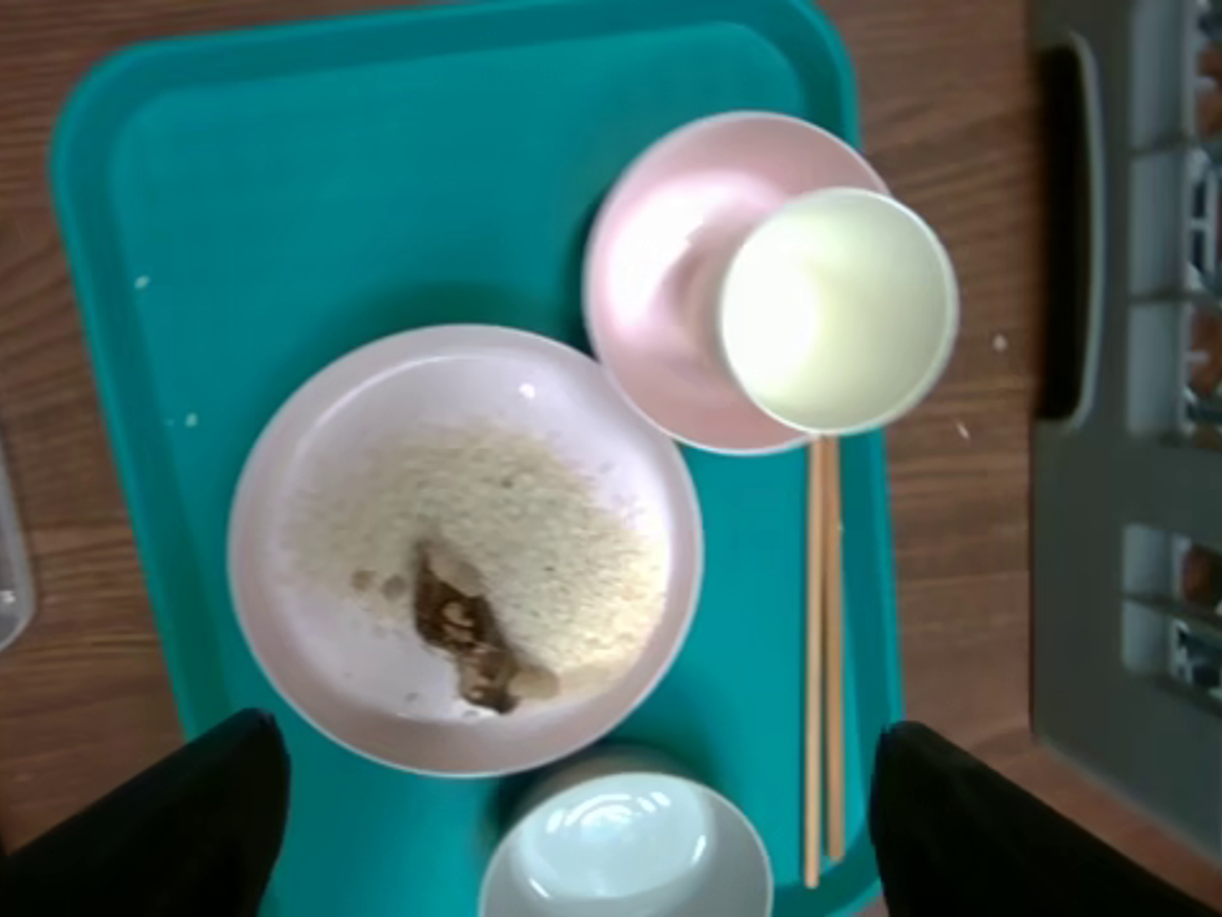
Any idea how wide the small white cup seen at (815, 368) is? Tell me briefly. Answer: The true width of the small white cup seen at (815, 368) is 77mm.
